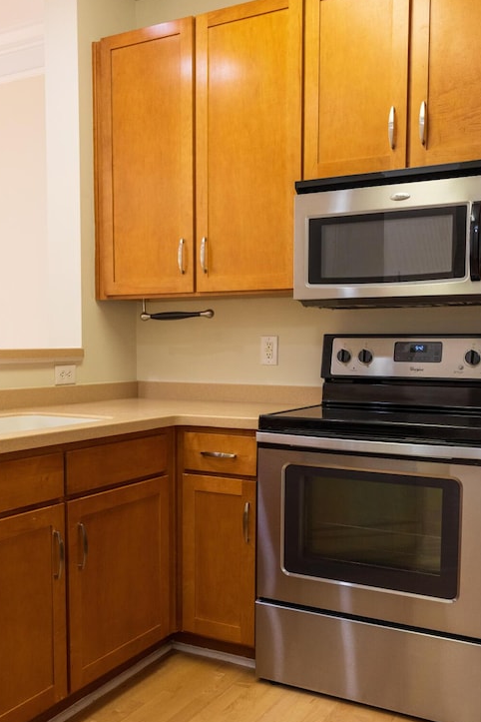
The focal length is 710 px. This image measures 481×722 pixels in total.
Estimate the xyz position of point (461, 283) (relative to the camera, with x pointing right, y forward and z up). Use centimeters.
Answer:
(65, 214, 23)

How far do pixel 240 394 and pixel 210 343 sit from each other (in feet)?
0.87

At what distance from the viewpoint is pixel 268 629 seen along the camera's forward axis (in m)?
2.23

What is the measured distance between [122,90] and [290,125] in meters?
0.76

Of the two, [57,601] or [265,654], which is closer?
[57,601]

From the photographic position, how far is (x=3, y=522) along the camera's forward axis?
1.72 metres

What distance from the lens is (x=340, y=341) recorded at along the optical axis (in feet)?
8.46

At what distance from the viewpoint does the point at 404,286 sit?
2.24 metres

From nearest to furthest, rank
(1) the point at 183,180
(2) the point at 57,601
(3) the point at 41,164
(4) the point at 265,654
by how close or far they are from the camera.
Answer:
(2) the point at 57,601
(4) the point at 265,654
(1) the point at 183,180
(3) the point at 41,164

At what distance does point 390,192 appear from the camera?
88.2 inches

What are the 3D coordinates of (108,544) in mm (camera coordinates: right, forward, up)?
(-396, 2106, -550)

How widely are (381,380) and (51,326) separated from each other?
1365 millimetres

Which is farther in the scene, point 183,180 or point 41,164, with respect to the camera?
point 41,164

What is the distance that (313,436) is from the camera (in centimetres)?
214

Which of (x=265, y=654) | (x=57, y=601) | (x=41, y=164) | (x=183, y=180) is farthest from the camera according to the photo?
(x=41, y=164)

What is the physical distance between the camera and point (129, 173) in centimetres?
282

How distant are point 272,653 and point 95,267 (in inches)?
64.1

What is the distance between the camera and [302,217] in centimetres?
239

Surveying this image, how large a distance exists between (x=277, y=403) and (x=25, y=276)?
5.18 feet

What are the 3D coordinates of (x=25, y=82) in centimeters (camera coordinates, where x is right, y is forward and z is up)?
(-107, 360, 138)

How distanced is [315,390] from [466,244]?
2.75ft

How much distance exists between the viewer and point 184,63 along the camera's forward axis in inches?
106
